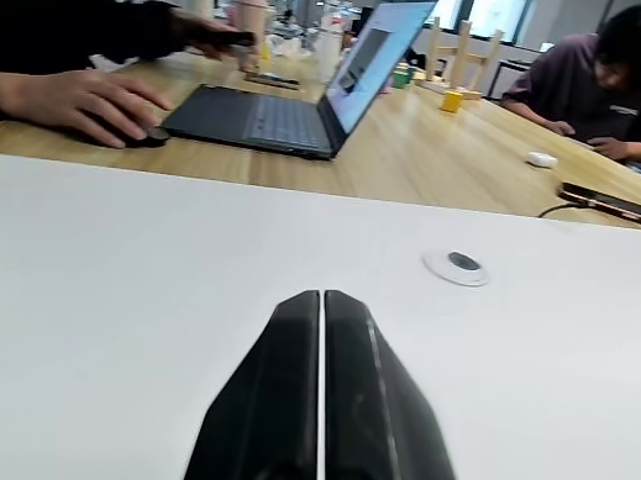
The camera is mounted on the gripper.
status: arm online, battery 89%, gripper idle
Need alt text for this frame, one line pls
Wrist-camera view of a dark gripper over a white surface, with people working at a wooden table behind it.
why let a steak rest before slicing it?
Resting helps the meat hold on to its juices so less runs out when you cut it.
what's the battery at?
89%
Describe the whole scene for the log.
A black two-fingered gripper points out over a mostly empty white surface. Beyond it is a wooden table with an open laptop, a few small items and clutter, and a person's hand on a mouse at the left. Another person in a dark top is leaning over the table at the right.
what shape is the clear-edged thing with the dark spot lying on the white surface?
It's round and flat, like a disc, with a dark oval-looking spot on it.
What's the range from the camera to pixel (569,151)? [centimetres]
79.1 cm.
